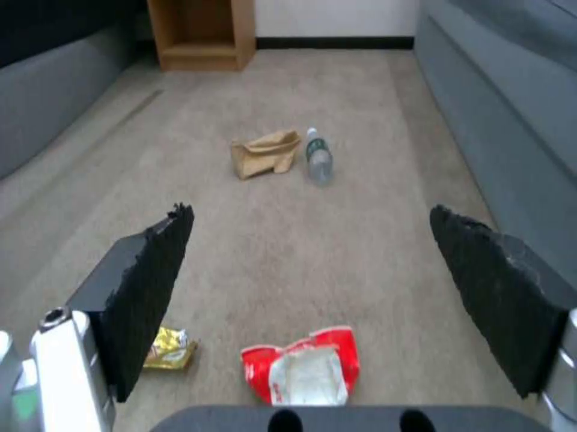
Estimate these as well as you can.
The spot at pixel (88, 53) and the red-and-white crumpled wrapper at (302, 373) differ in depth, and the closer of them is the red-and-white crumpled wrapper at (302, 373).
From the viewpoint of this photo, the spot at pixel (120, 266) is 8.0 cm away.
Measured from the camera, the closer of the spot at pixel (205, 75) and the spot at pixel (136, 338) is the spot at pixel (136, 338).
The z-distance from the camera to the spot at pixel (166, 123) is 101.8 cm.
